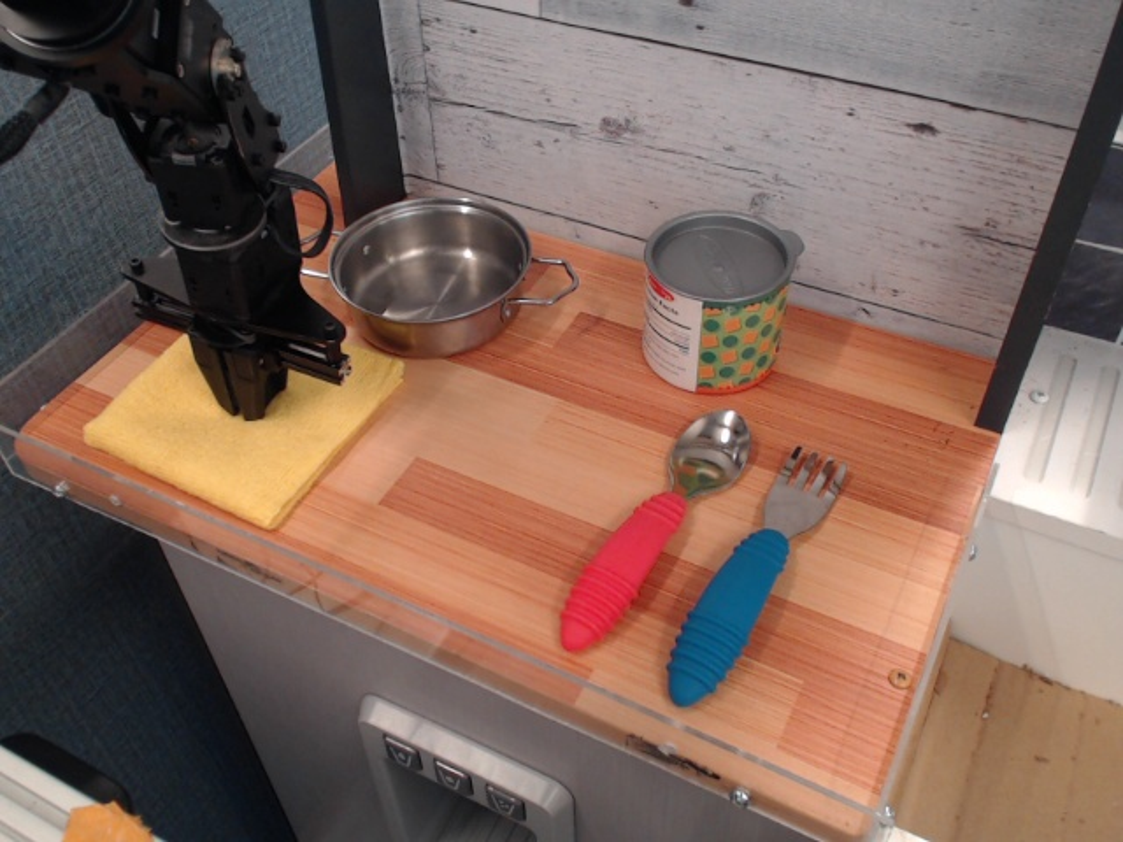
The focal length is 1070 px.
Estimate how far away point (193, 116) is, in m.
0.367
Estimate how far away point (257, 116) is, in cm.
39.9
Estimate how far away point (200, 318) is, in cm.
46.5
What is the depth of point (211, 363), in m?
0.471
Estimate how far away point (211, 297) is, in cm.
44.2
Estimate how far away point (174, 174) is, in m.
0.394
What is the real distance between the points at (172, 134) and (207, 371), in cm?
11.6
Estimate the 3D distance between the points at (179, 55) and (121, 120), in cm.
5.1
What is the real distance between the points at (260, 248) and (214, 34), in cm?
9.8
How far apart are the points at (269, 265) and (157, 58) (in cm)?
12.8
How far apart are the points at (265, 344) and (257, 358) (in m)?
0.007
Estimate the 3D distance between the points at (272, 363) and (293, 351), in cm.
1.2
